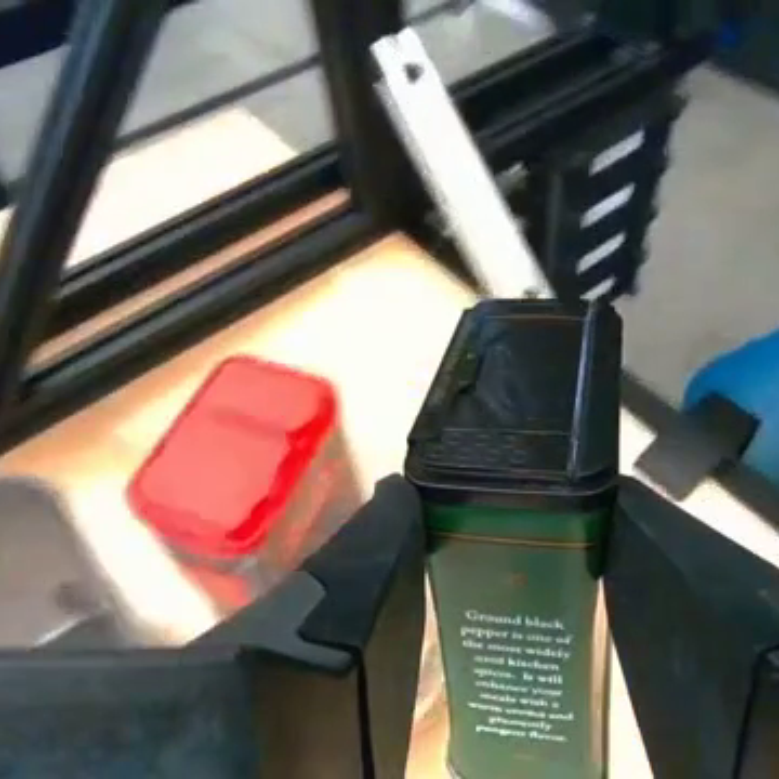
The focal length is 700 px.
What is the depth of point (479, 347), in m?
0.119
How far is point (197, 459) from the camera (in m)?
0.212
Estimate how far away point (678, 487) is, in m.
0.283
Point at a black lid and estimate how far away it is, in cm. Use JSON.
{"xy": [516, 429], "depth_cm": 10.3}
